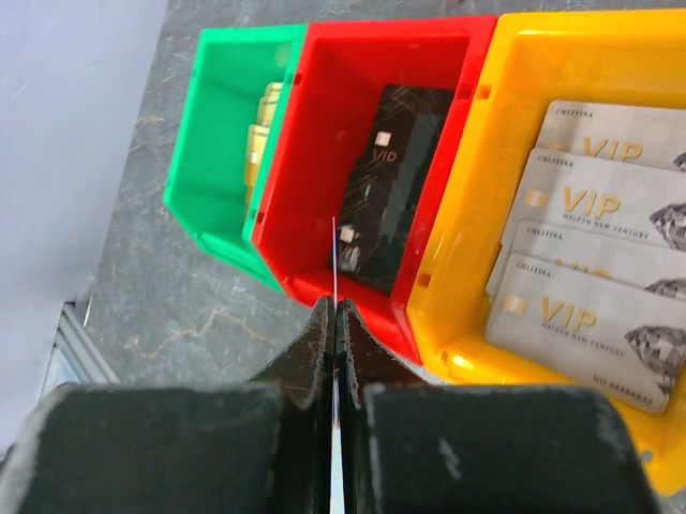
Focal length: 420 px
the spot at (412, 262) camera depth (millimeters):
201
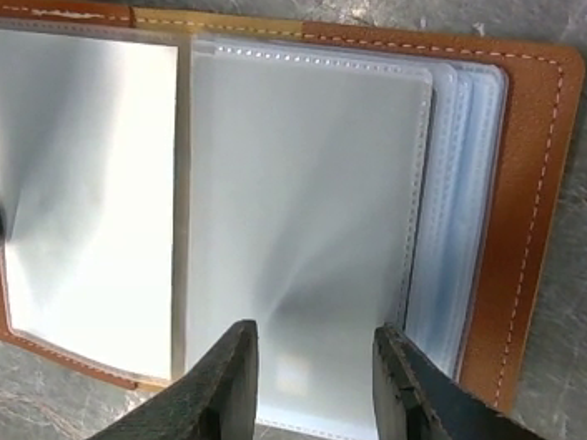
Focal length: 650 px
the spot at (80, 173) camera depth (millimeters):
177
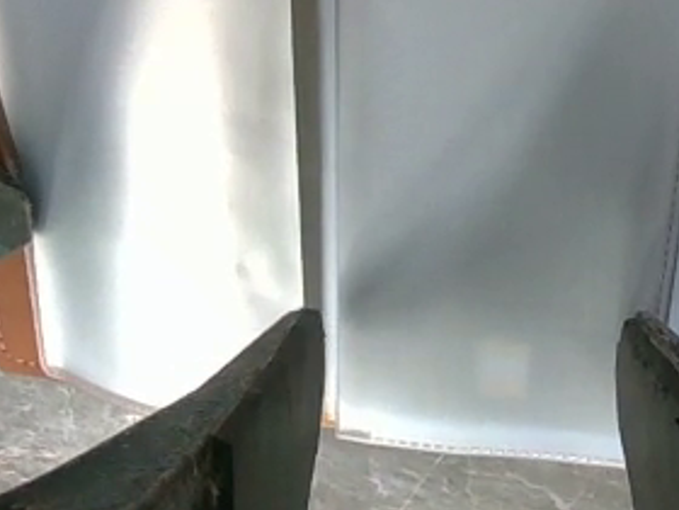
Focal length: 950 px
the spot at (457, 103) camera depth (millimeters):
145
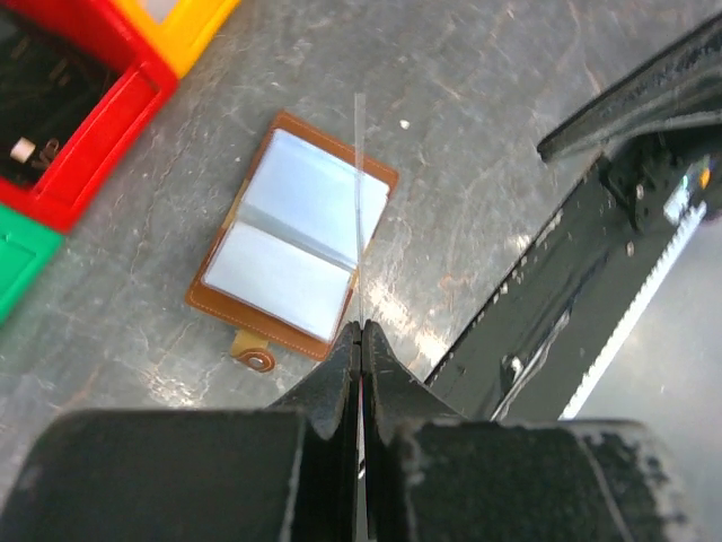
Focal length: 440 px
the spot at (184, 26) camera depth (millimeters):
273
